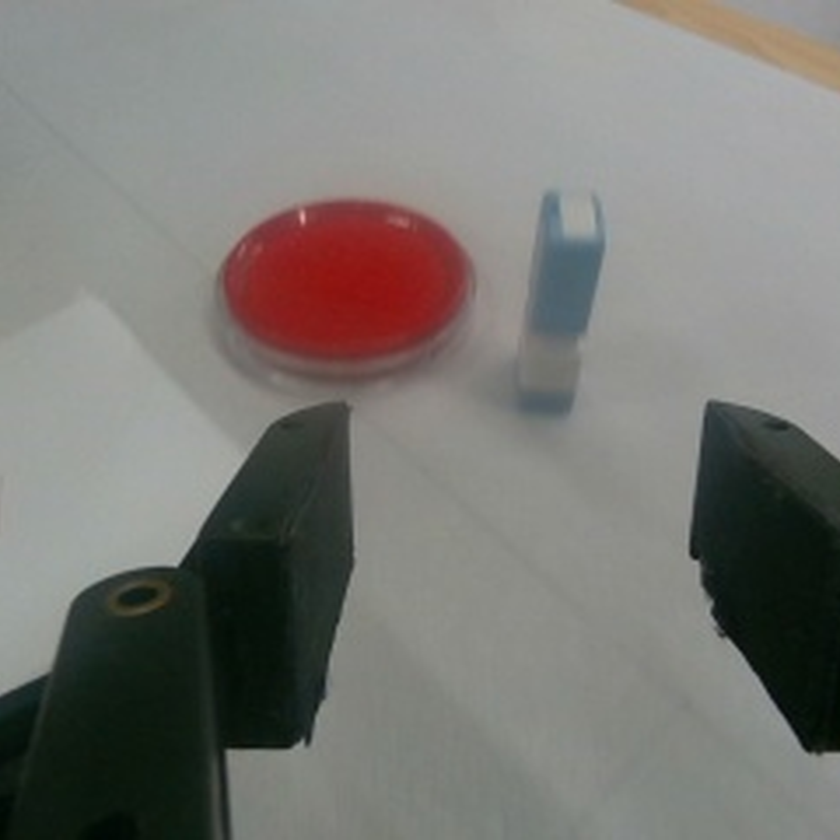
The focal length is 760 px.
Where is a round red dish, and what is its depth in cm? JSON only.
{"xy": [348, 278], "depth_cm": 23.7}
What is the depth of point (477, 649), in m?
0.172
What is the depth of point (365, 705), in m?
0.163
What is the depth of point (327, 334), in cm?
21.9
